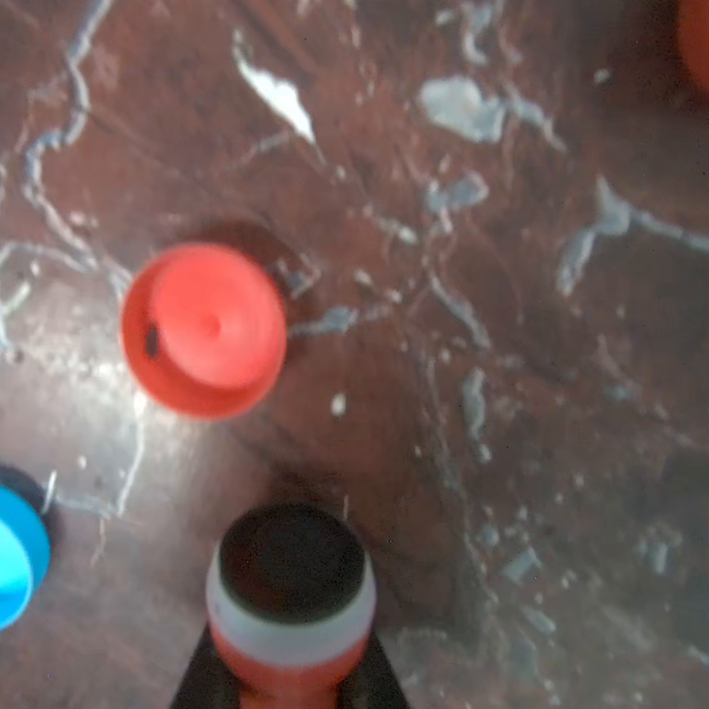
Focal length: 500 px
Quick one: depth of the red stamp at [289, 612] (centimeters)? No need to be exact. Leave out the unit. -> 7
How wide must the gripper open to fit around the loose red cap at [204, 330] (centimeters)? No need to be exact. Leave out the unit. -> 3
